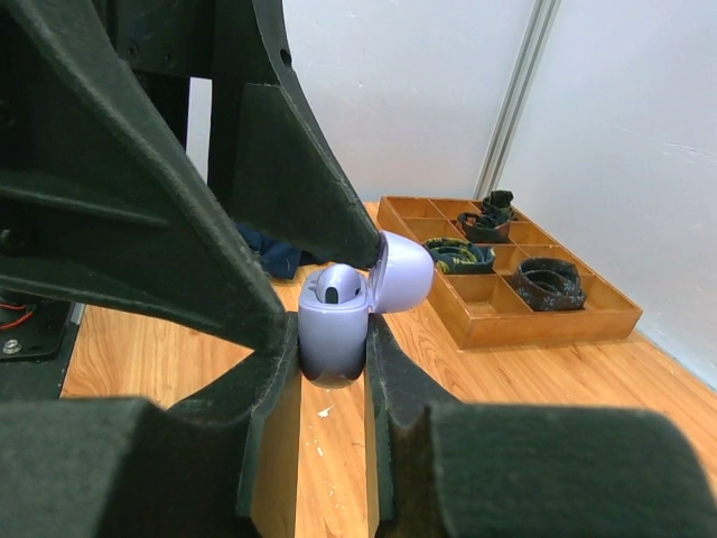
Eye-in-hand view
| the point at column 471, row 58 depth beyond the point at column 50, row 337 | 39 centimeters |
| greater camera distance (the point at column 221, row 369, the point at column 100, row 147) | the point at column 221, row 369 |
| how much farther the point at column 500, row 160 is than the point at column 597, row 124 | 22 centimeters |
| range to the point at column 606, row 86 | 69 centimeters |
